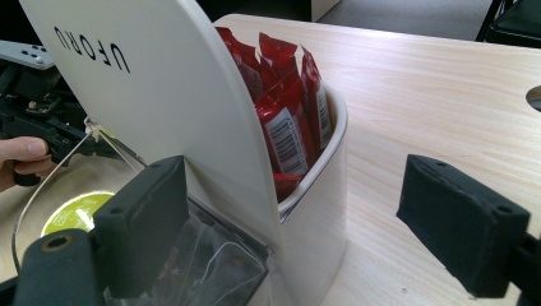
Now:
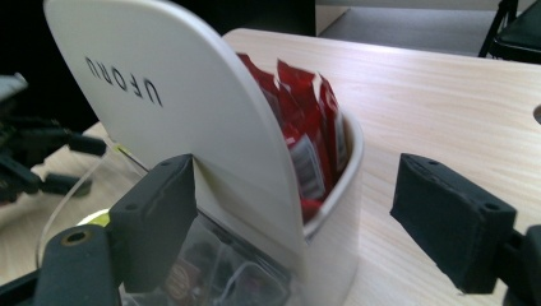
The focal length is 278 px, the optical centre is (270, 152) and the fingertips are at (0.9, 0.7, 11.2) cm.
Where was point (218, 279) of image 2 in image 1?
[198, 260]
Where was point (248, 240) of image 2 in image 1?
[228, 220]
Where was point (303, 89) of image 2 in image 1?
[284, 62]
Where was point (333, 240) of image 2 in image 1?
[314, 219]
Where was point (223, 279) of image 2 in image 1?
[204, 260]
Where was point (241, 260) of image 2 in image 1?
[222, 241]
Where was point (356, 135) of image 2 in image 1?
[339, 110]
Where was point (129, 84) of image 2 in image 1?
[97, 52]
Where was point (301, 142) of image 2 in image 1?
[281, 115]
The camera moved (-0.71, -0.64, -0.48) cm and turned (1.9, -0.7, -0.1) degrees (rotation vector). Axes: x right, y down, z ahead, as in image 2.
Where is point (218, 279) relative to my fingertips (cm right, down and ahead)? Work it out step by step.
In image 1: (198, 260)
Lens distortion: small
Corrected for the turn = (198, 260) rotated by (-1.9, 0.7, 0.1) degrees = (200, 270)
Parallax in x = 200 - 218 = -18 px
Pixels from centre = 200 - 270 = -70 px
Depth = (focal length · move right - pixels from centre · move ahead) / parallax = (278 · (-0.71) - (-70) · (-0.48)) / (-18) = (-197.38 - 33.6) / (-18) = -230.98 / (-18) = 12.8 cm
Right of the camera = (x - centre x) · depth / focal length = (218 - 270) · 12.8 / 278 = -2.4 cm
Down from the camera = (y - centre y) · depth / focal length = (279 - 152) · 12.8 / 278 = 5.8 cm
From the fingertips = (right, down, depth) - fingertips = (-2.4, 5.8, 12.8) - (0.9, 0.7, 11.2) = (-3.3, 5.1, 1.6) cm
Between the fingers? no
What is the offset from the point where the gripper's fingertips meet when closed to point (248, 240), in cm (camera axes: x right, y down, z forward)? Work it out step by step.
In image 1: (228, 220)
Lens distortion: small
Corrected for the turn = (228, 220) rotated by (-1.9, 0.7, 0.1) degrees = (231, 230)
Parallax in x = 231 - 248 = -17 px
Pixels from centre = 231 - 270 = -39 px
Depth = (focal length · move right - pixels from centre · move ahead) / parallax = (278 · (-0.71) - (-39) · (-0.48)) / (-17) = (-197.38 - 18.72) / (-17) = -216.1 / (-17) = 12.7 cm
Right of the camera = (x - centre x) · depth / focal length = (248 - 270) · 12.7 / 278 = -1.0 cm
Down from the camera = (y - centre y) · depth / focal length = (240 - 152) · 12.7 / 278 = 4.0 cm
From the fingertips = (right, down, depth) - fingertips = (-1.0, 4.0, 12.7) - (0.9, 0.7, 11.2) = (-1.9, 3.3, 1.5) cm
Between the fingers? no
